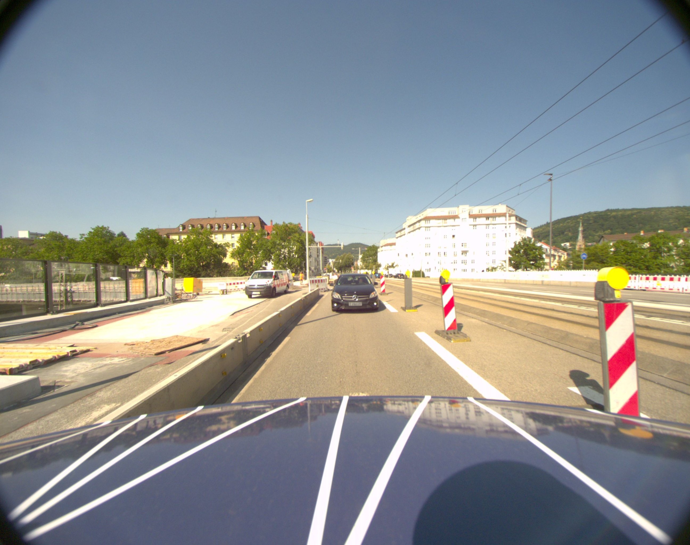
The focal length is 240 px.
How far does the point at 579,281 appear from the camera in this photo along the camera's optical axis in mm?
20611

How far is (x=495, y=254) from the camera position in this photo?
78.8m

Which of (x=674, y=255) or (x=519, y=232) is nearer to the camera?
(x=674, y=255)

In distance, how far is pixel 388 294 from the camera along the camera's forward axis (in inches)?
635

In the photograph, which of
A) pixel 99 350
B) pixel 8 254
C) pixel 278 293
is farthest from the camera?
pixel 8 254

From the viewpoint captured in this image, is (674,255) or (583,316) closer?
(583,316)

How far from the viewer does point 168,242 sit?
7696 cm

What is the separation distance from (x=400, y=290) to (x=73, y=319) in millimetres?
16437

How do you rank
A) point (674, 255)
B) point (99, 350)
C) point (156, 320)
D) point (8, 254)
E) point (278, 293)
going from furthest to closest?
point (8, 254) → point (674, 255) → point (278, 293) → point (156, 320) → point (99, 350)

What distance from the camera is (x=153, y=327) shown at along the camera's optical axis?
8119 mm

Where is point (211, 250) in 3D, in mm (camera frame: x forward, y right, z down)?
(69055, -38473, -6984)

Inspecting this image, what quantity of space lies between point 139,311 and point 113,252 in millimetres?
86696

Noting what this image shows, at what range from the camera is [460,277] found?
43.3 metres

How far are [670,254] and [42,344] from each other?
92504 mm

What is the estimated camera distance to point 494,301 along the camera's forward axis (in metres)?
10.5

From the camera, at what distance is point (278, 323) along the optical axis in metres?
6.33

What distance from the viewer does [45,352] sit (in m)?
5.44

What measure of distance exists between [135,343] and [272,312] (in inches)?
184

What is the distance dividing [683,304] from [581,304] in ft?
18.1

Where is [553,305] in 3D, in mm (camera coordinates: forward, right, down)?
(9121, 7781, 1148)

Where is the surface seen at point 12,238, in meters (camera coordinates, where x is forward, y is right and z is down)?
(76.07, -104.85, -11.65)

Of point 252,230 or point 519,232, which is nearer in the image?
point 252,230

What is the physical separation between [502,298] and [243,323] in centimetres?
1156
